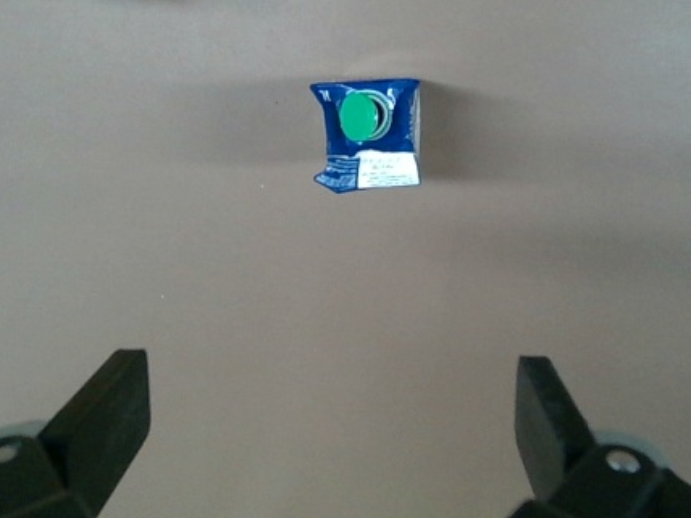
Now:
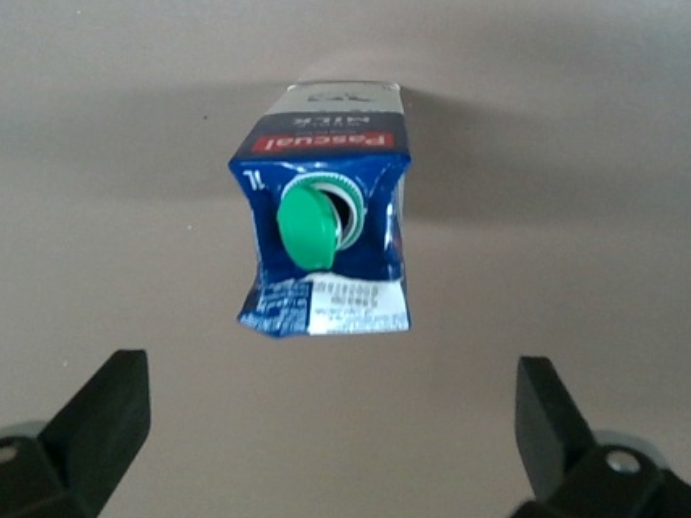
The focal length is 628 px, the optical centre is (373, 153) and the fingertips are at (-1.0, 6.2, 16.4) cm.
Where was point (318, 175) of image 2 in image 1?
[364, 91]
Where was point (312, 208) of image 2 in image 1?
[360, 106]
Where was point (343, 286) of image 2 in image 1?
[378, 159]
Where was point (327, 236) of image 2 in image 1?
[370, 119]
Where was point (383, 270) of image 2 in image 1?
[404, 146]
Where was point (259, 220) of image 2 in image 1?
[328, 118]
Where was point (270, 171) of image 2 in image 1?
[334, 90]
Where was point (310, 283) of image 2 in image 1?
[358, 159]
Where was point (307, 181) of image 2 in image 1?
[357, 93]
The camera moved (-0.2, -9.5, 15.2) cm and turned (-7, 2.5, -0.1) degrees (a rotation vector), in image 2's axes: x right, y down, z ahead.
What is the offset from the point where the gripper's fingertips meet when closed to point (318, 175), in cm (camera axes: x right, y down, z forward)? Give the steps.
In image 1: (364, 91)
Lens distortion: small
With the camera's turn undone = (364, 91) rotated by (7, -2.5, 0.1) degrees = (336, 12)
Disparity in y = 12 - 175 = -163 px
Pixels from centre = 12 - 153 = -141 px
Depth = (focal length × move down - pixels from centre × move ahead) / disparity = (628 × (-9.5) - (-141) × 15.2) / (-163) = (-5966 - (-2143.2)) / (-163) = -3822.8 / (-163) = 23.5 cm
Right of the camera = (x - centre x) × depth / focal length = (318 - 373) × 23.5 / 628 = -2.1 cm
Down from the camera = (y - centre y) × depth / focal length = (175 - 153) × 23.5 / 628 = 0.8 cm
Offset = (right, down, depth) - fingertips = (-2.1, 0.8, 23.5) - (-1.0, 6.2, 16.4) = (-1.1, -5.4, 7.1) cm
Between the fingers? no
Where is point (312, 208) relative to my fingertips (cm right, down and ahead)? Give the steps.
In image 1: (360, 106)
Lens distortion: small
With the camera's turn undone = (360, 106) rotated by (7, -2.5, 0.1) degrees = (332, 28)
Disparity in y = 28 - 208 = -180 px
Pixels from centre = 28 - 153 = -125 px
Depth = (focal length × move down - pixels from centre × move ahead) / disparity = (628 × (-9.5) - (-125) × 15.2) / (-180) = (-5966 - (-1900)) / (-180) = -4066 / (-180) = 22.6 cm
Right of the camera = (x - centre x) × depth / focal length = (312 - 373) × 22.6 / 628 = -2.2 cm
Down from the camera = (y - centre y) × depth / focal length = (208 - 153) × 22.6 / 628 = 2.0 cm
Offset = (right, down, depth) - fingertips = (-2.2, 2.0, 22.6) - (-1.0, 6.2, 16.4) = (-1.2, -4.2, 6.2) cm
Between the fingers? no
